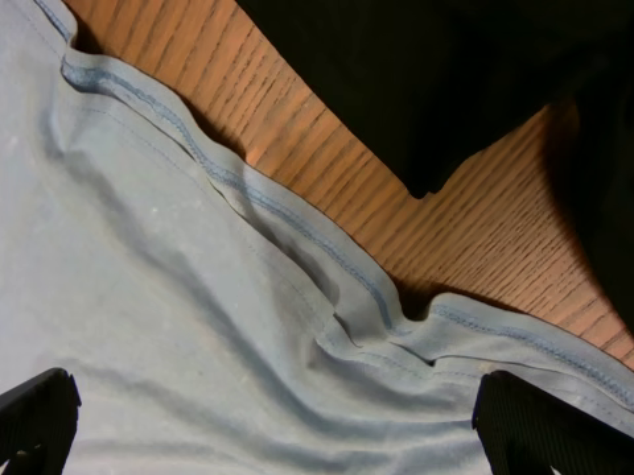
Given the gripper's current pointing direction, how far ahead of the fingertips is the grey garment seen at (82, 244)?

14.4 cm in the pointing direction.

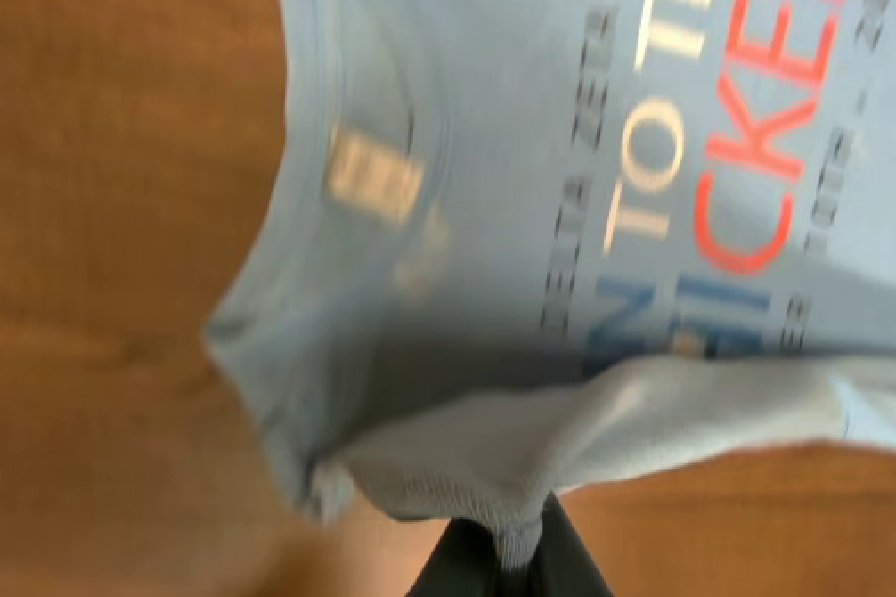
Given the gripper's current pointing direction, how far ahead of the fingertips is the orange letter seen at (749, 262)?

21.0 cm in the pointing direction.

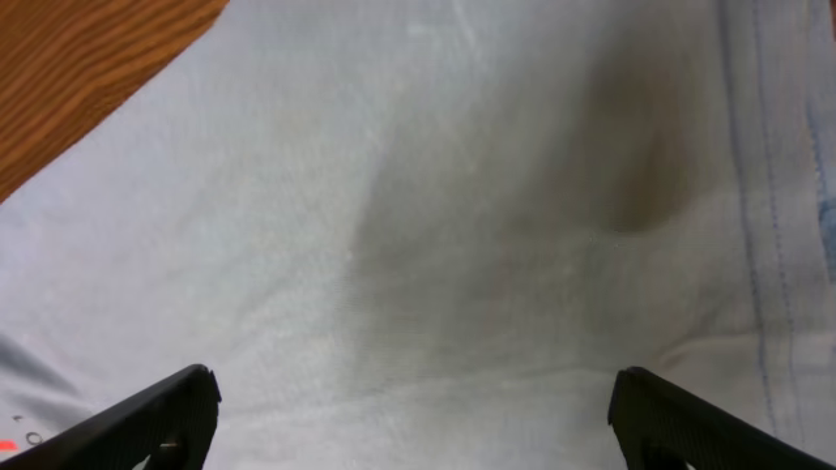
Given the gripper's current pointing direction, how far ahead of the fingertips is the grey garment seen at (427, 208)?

6.2 cm in the pointing direction.

